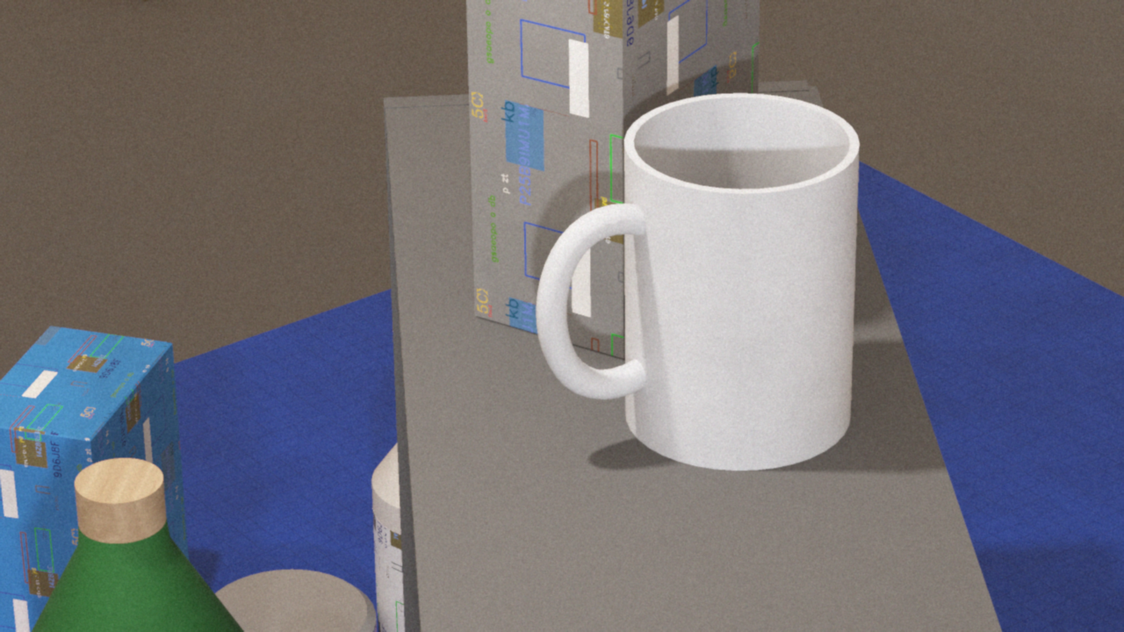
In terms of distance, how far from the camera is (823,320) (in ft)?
3.67

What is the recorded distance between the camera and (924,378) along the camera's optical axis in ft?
6.09

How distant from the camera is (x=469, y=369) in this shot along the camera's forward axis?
119.8cm

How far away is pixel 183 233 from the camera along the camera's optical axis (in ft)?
11.91

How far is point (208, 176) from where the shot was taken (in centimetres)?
375.3

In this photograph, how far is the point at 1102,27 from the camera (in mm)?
4087

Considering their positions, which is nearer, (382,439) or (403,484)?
(403,484)

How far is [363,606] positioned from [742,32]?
0.47 meters

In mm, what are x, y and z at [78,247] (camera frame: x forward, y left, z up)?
(3605, 510, 72)

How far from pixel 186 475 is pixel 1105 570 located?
473mm

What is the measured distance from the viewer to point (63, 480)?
1497mm

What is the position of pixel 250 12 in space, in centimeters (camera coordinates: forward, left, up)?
(415.7, 37.9, 36.9)

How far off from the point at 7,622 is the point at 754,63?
1.646ft

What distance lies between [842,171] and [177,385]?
0.82 m

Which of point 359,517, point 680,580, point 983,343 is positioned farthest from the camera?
point 983,343

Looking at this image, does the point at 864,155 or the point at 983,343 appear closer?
the point at 983,343

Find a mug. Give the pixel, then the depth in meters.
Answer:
(725, 282), 1.103 meters

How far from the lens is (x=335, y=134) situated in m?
3.85
